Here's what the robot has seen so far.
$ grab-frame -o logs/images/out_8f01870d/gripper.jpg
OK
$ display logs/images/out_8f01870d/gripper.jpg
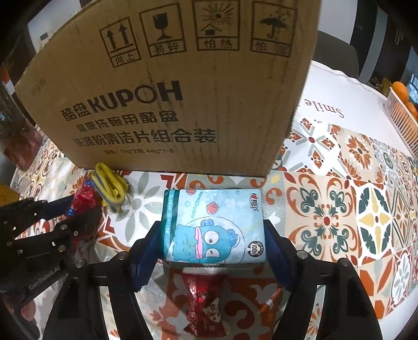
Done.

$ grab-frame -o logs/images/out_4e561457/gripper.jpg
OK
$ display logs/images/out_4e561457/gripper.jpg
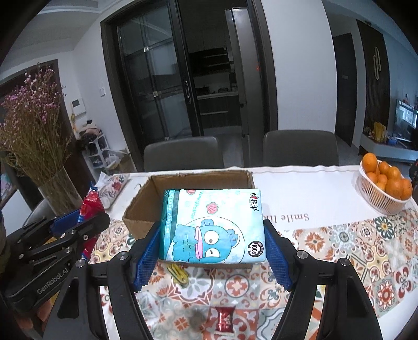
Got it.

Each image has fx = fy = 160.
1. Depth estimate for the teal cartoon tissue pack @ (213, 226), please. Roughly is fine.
10 cm
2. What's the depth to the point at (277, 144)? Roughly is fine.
60 cm
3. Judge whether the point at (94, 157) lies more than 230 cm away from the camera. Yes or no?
No
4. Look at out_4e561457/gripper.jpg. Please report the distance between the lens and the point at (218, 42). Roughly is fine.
233 cm
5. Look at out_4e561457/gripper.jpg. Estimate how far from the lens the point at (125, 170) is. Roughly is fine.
163 cm
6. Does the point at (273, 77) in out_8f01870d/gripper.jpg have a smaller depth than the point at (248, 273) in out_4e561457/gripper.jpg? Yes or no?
Yes
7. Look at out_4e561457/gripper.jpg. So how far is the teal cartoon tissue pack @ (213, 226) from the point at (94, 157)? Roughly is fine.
199 cm
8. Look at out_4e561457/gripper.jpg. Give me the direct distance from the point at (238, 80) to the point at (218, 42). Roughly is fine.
209 cm
